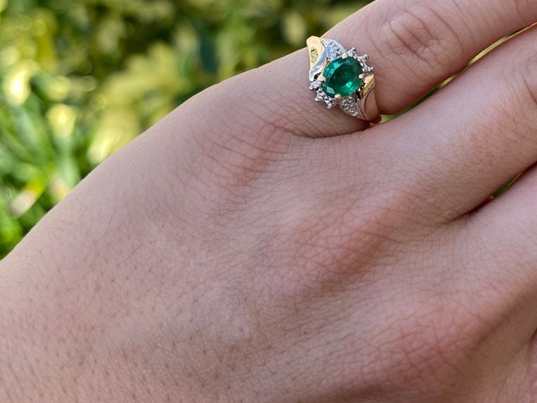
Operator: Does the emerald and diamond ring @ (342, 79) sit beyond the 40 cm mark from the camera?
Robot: no
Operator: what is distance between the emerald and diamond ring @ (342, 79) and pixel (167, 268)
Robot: 4.2 cm
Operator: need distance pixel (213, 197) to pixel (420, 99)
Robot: 4.0 cm
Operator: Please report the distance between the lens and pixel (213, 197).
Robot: 20.5 cm
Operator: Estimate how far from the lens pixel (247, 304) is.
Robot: 19.8 cm
